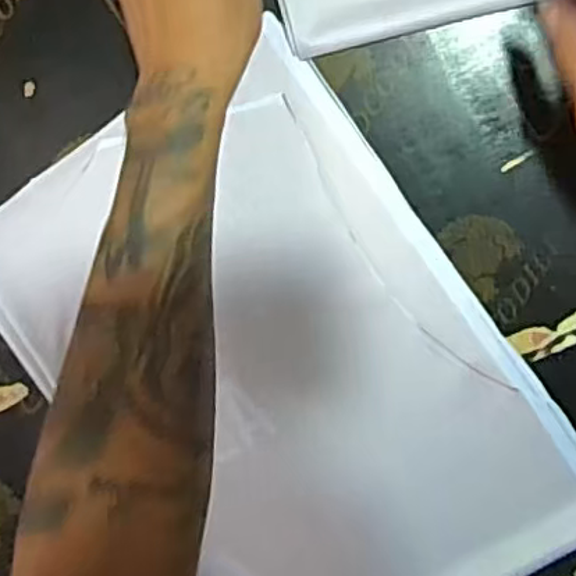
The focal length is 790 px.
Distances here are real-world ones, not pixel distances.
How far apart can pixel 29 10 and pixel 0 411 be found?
0.916 ft

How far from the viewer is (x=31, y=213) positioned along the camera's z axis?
0.54 m

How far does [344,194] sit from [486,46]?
5.16 inches

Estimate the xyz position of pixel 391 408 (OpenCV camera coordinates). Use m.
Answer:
(0.071, 0.080, 0.554)

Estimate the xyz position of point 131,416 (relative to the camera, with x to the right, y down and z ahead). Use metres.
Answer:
(-0.070, 0.056, 0.368)

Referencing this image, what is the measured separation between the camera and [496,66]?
19.05 inches

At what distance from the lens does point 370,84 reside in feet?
1.63

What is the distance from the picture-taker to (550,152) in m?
0.49

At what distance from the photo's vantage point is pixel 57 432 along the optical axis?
0.37m

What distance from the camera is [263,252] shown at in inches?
20.79

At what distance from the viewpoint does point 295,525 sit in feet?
1.91

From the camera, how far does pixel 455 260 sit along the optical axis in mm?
517

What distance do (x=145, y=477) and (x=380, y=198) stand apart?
23.8 centimetres

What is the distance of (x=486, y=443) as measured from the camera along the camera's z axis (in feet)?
1.80

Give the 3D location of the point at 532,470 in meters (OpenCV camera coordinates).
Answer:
(0.164, 0.120, 0.545)

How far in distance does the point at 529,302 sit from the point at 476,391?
70 millimetres

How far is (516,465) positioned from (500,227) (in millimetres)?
162
